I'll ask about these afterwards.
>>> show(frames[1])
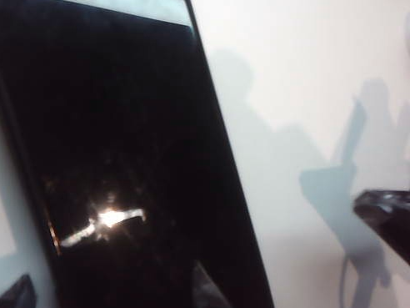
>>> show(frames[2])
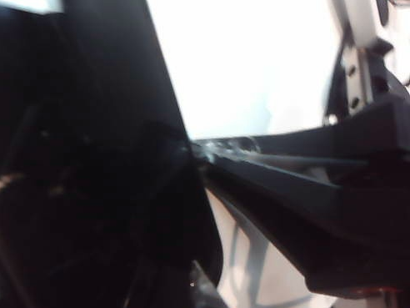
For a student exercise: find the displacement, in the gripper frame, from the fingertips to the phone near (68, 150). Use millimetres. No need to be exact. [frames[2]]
left 14, then up 24, then forward 25
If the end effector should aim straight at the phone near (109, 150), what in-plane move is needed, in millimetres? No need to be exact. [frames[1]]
left 4, then up 18
